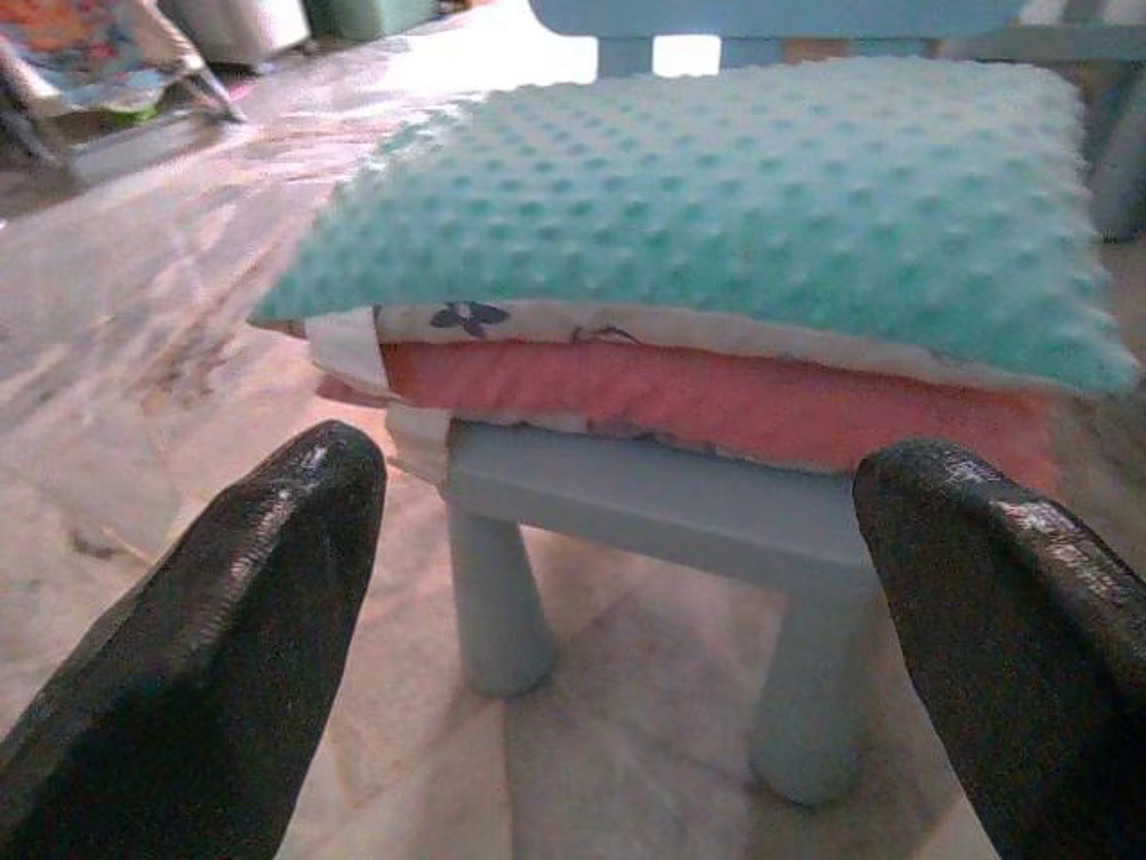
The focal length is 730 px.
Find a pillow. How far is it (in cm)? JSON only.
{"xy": [872, 210], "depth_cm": 32.2}
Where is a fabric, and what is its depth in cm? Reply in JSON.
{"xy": [781, 412], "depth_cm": 37.5}
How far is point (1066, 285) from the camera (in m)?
0.30
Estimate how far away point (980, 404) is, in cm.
32.7
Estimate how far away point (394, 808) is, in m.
0.61
